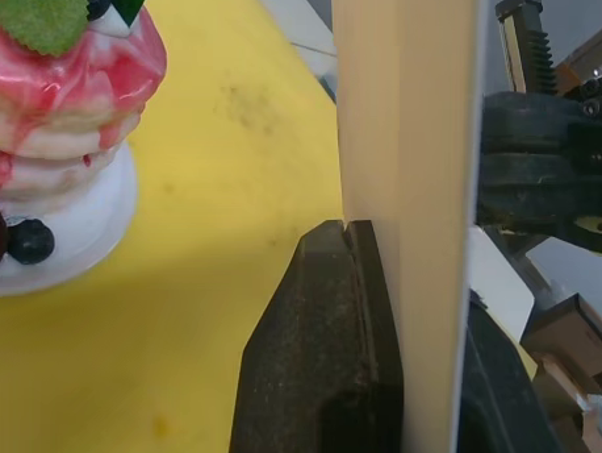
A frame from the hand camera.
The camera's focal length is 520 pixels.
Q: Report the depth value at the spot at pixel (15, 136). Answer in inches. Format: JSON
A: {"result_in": 5.3}
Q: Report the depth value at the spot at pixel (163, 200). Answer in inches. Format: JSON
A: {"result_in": 9.0}
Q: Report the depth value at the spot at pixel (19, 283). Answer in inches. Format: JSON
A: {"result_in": 6.0}
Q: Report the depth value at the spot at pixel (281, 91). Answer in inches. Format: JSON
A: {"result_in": 15.5}
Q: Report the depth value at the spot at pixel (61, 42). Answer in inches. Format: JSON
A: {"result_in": 4.8}
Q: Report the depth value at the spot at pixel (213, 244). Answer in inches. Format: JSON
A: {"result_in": 9.2}
